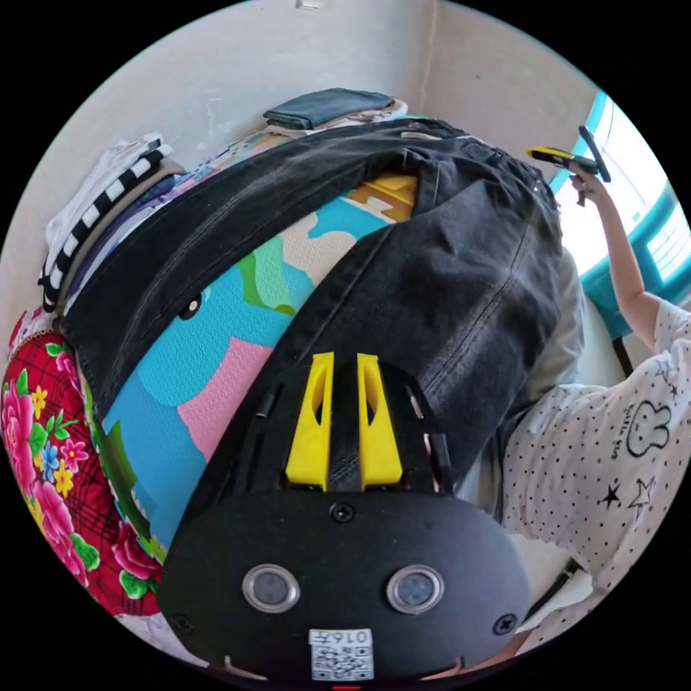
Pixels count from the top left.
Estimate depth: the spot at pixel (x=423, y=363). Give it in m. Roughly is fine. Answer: About 0.21 m.
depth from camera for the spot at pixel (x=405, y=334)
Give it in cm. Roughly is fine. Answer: 21 cm from the camera.
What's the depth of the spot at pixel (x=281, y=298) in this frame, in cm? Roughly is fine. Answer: 24 cm or so.
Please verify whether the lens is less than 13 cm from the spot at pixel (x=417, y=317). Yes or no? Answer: no
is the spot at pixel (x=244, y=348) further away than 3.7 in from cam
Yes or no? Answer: yes
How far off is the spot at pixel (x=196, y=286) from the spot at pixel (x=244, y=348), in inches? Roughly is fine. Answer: It comes to 6 in.
